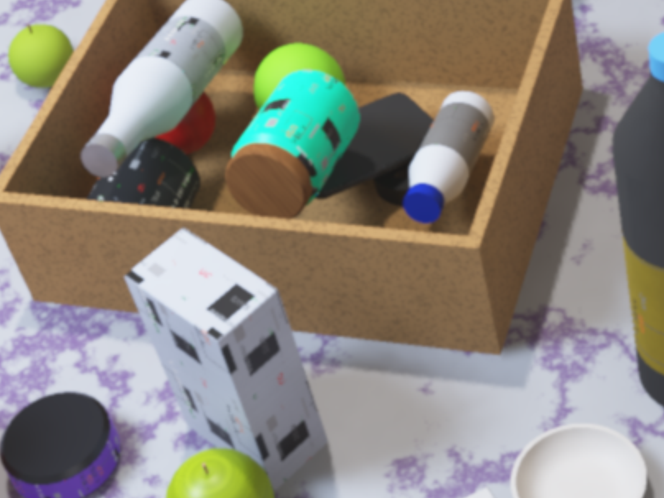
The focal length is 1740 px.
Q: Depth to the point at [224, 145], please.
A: roughly 1.53 m
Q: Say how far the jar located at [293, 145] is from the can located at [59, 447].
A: roughly 0.28 m
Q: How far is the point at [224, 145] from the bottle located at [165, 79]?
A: roughly 0.14 m
